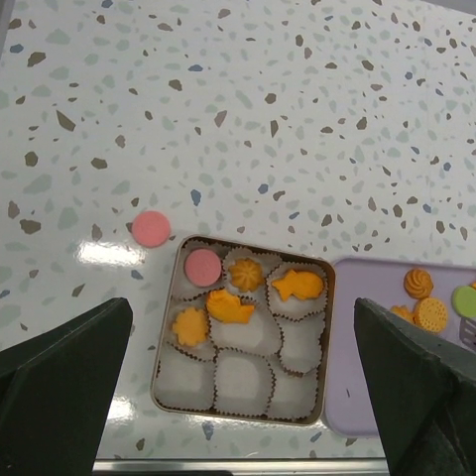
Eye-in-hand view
Numbering the items starting from the image's left edge, which gets number 1, the pink disc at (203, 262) or the orange flower cookie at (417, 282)? the pink disc
If a tape measure were stretched from the orange flower cookie to the pink disc, which way would it unroll in the image, left or right? left
